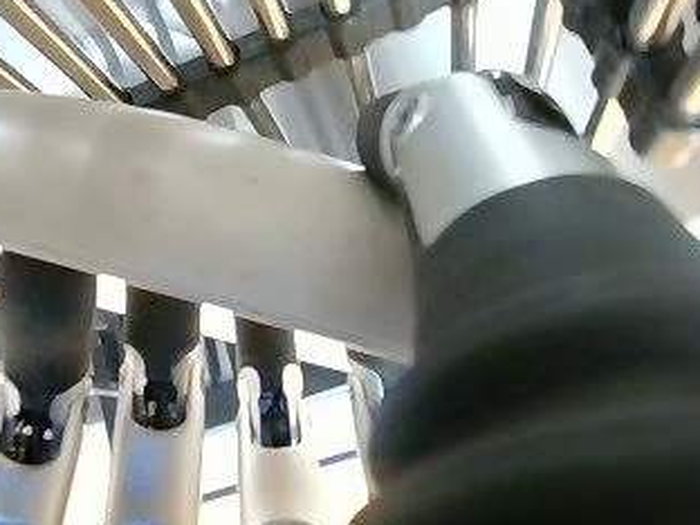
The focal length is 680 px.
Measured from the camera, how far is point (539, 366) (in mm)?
54

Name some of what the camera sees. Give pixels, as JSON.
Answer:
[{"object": "plate", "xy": [68, 178]}]

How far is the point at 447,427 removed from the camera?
56 millimetres

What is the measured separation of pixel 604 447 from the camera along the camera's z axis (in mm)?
49

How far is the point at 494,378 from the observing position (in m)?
0.055

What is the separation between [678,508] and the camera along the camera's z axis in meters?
0.048
